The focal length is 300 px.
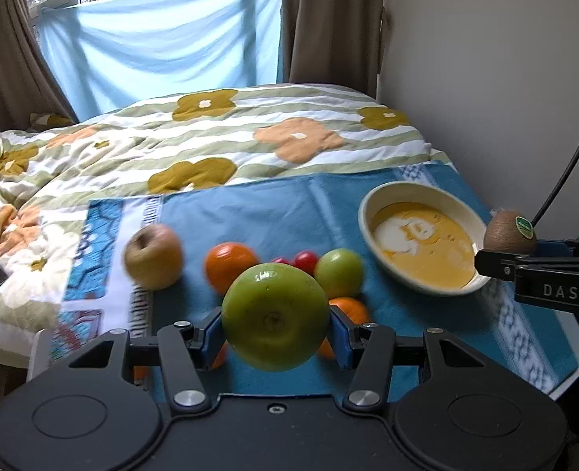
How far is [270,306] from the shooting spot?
4.61 inches

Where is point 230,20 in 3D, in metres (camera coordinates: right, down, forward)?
(-0.293, -1.134, 1.235)

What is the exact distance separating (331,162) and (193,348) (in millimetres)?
828

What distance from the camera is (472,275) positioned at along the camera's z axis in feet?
1.12

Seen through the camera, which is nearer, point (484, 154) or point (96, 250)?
point (96, 250)

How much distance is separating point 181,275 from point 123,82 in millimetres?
1500

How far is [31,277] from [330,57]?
1.59 meters

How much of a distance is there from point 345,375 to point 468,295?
7.82 inches

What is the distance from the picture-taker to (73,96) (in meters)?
1.20

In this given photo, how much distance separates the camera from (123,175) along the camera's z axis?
31.92 inches

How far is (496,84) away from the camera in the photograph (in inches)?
29.08

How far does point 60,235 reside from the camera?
2.061 feet

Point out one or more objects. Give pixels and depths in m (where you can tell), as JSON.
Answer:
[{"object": "large green apple", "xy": [275, 316], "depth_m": 0.118}, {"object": "small green apple", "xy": [339, 272], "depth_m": 0.293}, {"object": "yellowish apple", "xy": [154, 256], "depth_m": 0.283}, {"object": "blue cloth", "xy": [266, 216], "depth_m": 0.411}, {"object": "flowered quilt", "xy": [211, 141], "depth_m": 0.914}, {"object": "small orange", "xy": [350, 310]}]

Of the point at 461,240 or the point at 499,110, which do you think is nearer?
the point at 461,240

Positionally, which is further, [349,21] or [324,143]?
[349,21]

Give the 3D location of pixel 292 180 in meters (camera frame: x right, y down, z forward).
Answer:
(0.005, -0.088, 0.469)

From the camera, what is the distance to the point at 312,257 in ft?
1.09

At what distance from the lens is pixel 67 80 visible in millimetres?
1119
